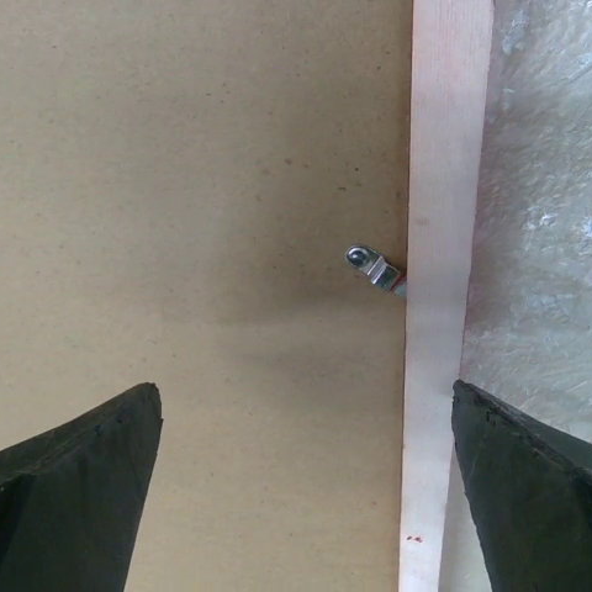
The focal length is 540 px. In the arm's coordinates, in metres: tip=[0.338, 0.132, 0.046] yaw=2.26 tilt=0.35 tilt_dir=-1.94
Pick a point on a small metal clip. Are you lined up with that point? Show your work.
Small metal clip: pixel (365, 259)
Going straight down, the gripper lands at: (323, 335)
Gap right in the picture ≈ 0.012 m
Gap up in the picture ≈ 0.029 m
Picture right, in the arm's axes = (cos(yaw), sin(yaw)) = (cos(2.26), sin(2.26)) = (-0.636, 0.772)
Picture up, in the arm's axes = (-sin(yaw), cos(yaw)) = (-0.772, -0.636)
Move = gap right × picture right + gap up × picture up = 0.012 × (-0.636, 0.772) + 0.029 × (-0.772, -0.636) = (-0.030, -0.009) m
Goal = tip + move = (0.338, 0.132) + (-0.030, -0.009) = (0.308, 0.123) m
Distance to move = √((-0.030)² + (-0.009)²) = 0.031 m
Lined up (within 0.02 m)? 0.031 ≥ 0.02, so no
